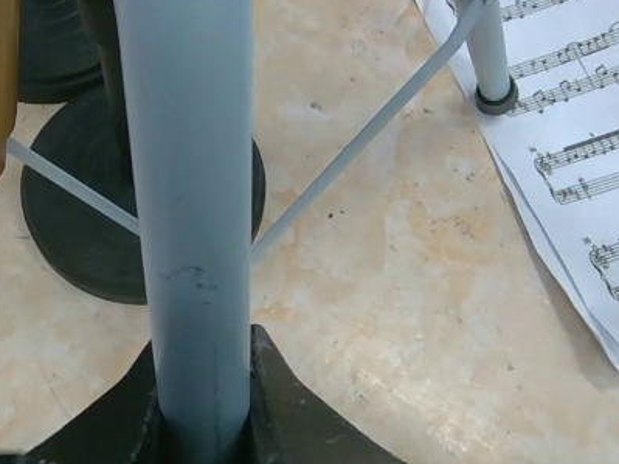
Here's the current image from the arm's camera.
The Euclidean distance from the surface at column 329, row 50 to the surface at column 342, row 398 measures 0.181 m.
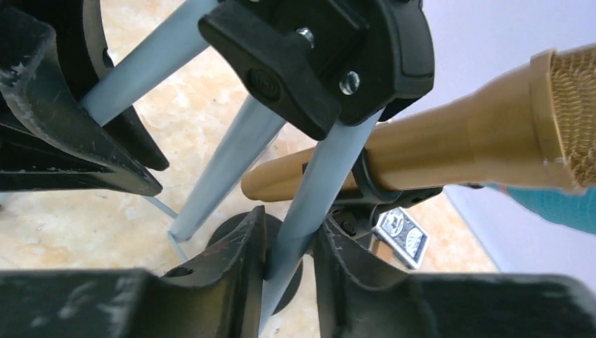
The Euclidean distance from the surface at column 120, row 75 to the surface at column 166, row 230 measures 0.234 m.
